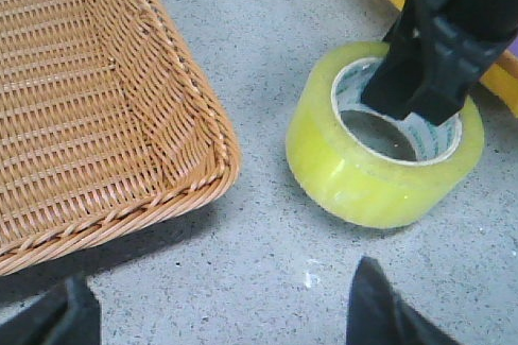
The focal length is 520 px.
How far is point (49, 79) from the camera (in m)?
0.39
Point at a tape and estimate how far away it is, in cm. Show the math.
Pixel: (373, 186)
Edges: (304, 92), (451, 189)
Span in pixels = √((451 - 304)² + (189 - 92)²) = 176 px
Real span ≈ 10.6 cm
Depth = focal length × real span / span in pixels = 520 × 10.6 / 176 = 31.3 cm
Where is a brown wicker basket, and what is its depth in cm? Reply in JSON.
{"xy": [63, 125], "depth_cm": 36.8}
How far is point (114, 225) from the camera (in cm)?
27.0
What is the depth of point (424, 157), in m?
0.37
